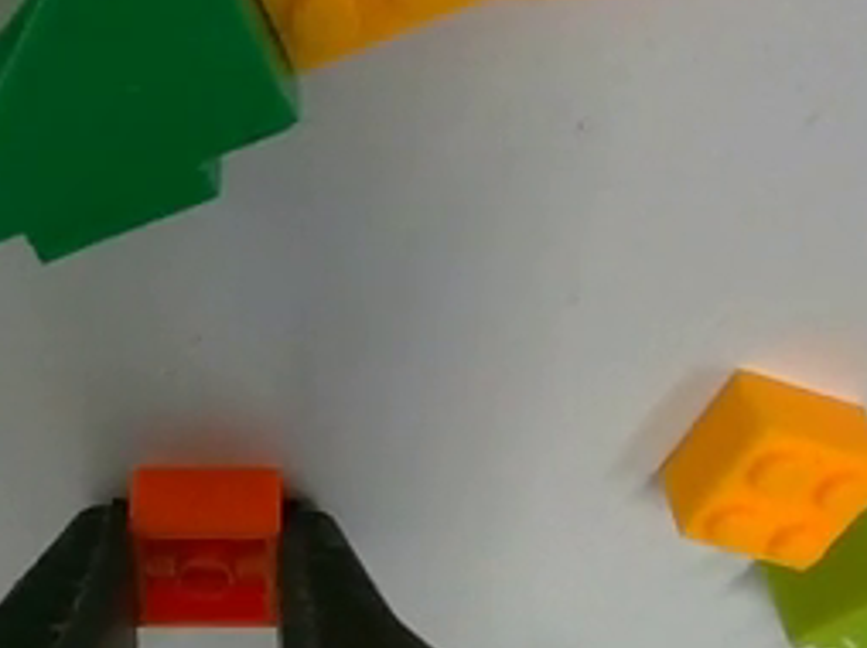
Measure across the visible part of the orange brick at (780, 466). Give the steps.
True size ~ 1.8 cm
Opposite edges: (751, 554), (806, 389)
Apparent size = sqrt((806 - 751)**2 + (554 - 389)**2) = 174 px
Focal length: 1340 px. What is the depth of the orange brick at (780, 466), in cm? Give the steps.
Distance from the camera = focal length * true size / apparent size = 1340 * 1.8 / 174 = 13.9 cm
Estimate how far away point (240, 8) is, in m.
0.094
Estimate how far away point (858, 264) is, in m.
0.126
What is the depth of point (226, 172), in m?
0.118
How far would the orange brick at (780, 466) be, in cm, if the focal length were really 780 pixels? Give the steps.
Distance from the camera = focal length * true size / apparent size = 780 * 1.8 / 174 = 8.1 cm
